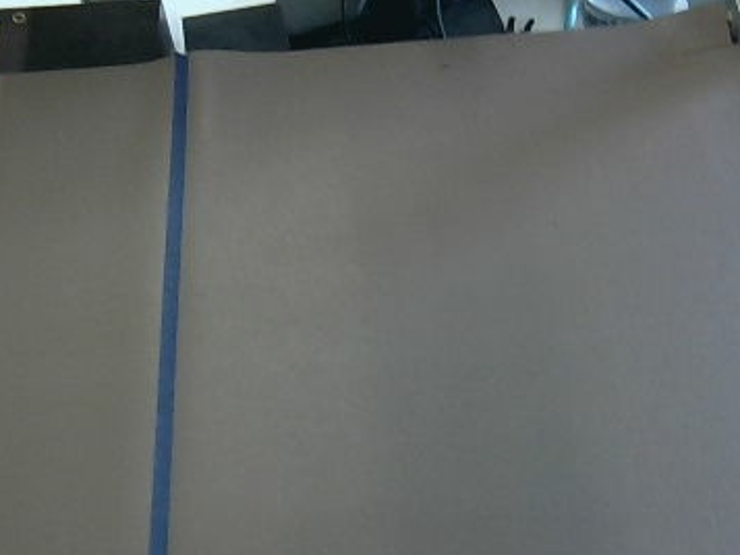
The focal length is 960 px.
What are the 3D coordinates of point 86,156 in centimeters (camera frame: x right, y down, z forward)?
(-18.9, -8.1, 63.0)

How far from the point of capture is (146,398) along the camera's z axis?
1.768 feet

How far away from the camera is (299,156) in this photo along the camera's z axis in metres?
0.627

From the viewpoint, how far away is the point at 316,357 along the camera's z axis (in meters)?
0.551

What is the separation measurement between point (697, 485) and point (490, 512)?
109 mm

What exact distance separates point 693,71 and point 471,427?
29.9 cm

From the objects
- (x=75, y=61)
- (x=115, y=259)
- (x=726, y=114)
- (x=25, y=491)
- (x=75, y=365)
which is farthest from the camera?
(x=75, y=61)

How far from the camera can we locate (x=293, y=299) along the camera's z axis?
1.874 ft

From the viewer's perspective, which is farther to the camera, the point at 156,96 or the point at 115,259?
the point at 156,96

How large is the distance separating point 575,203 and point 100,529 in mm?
340

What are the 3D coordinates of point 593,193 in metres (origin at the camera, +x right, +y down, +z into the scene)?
(0.138, -0.052, 0.606)

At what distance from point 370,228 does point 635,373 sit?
17.8cm

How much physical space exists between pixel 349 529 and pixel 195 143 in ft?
0.916

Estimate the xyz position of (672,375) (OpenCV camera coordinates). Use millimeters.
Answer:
(168, 55, 542)

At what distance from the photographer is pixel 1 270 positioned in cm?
58.5

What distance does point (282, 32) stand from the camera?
79.9 cm

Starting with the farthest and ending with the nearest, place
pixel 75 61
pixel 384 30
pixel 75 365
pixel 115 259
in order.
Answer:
pixel 384 30 → pixel 75 61 → pixel 115 259 → pixel 75 365

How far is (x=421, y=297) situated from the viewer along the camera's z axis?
571 mm

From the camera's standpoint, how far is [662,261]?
0.580m

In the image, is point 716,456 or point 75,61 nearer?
point 716,456

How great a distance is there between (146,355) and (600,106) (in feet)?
1.095

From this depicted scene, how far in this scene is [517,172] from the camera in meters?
0.616

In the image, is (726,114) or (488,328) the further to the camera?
(726,114)
